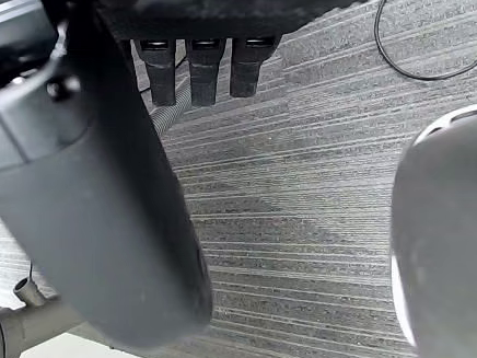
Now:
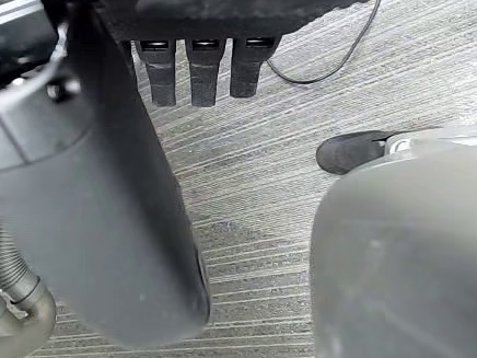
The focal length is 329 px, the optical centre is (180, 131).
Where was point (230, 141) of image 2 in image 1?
[318, 134]
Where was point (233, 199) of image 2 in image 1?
[312, 196]
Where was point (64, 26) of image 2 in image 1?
on the gripper
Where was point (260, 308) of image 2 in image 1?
[326, 312]
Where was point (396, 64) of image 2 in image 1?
out of view
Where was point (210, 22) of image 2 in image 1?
on the gripper
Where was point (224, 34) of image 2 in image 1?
on the gripper
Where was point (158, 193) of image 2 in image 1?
on the gripper
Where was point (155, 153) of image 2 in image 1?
on the gripper
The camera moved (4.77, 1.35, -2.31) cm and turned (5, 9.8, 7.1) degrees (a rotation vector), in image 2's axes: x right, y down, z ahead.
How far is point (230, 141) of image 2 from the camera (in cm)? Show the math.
In image 1: (318, 134)
Lens distortion: small
Corrected for the turn = (318, 134) rotated by (-5, -9.8, -7.1) degrees = (257, 149)
Shift in x = 257 - 230 = 27 px
Pixels from centre = 257 - 180 = 77 px
Depth = (focal length × move right - pixels from centre × move ahead) / shift = (329 × 4.77 - 77 × (-2.31)) / 27 = (1569.33 - (-177.87)) / 27 = 1747.2 / 27 = 64.7 cm
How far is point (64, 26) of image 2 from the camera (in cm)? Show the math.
In image 1: it moves with the camera, so can't triangulate
Estimated depth ≈ 5.0 cm
